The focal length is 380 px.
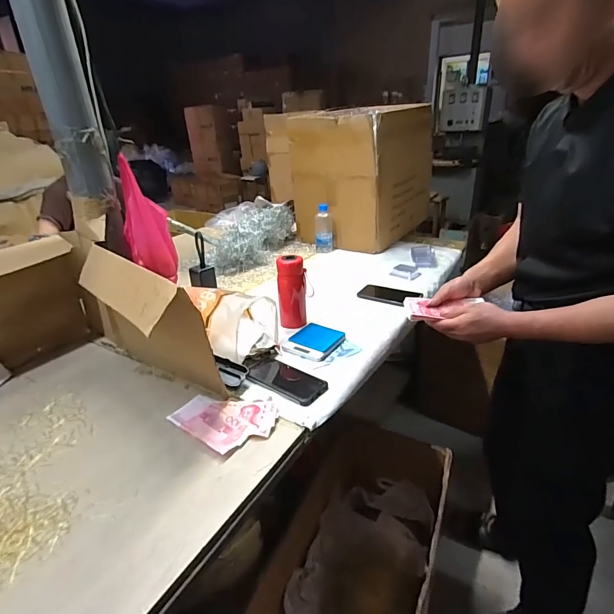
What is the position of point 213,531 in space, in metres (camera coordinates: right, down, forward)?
(-0.121, 0.291, 0.493)

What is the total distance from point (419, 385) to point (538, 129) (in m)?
1.194

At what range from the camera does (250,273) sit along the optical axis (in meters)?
1.350

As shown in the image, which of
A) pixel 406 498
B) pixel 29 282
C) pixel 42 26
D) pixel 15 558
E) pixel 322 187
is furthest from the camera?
pixel 322 187

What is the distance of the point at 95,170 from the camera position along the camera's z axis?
81.4 cm

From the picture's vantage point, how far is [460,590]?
102.7 centimetres

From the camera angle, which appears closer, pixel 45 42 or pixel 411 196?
pixel 45 42

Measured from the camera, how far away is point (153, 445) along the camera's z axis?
0.635 metres

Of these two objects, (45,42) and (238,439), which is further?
(45,42)

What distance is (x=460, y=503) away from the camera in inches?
50.86

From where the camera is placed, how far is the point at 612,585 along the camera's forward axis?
1.050 metres

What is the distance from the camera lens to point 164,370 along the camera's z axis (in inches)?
32.47

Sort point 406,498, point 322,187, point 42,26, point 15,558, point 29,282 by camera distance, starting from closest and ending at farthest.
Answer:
point 15,558 < point 42,26 < point 29,282 < point 406,498 < point 322,187

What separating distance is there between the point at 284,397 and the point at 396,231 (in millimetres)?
1055

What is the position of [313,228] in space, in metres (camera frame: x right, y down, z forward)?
(0.030, -0.334, 1.625)

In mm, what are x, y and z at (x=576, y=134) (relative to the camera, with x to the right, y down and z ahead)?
(452, -290, 636)

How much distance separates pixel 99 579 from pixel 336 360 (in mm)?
533

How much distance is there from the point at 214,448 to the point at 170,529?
0.131 m

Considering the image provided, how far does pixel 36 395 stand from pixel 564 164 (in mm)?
1081

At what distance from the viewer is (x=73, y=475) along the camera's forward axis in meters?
0.584

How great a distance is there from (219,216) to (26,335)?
1275mm

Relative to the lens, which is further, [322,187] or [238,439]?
[322,187]

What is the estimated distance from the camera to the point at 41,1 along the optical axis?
0.679m
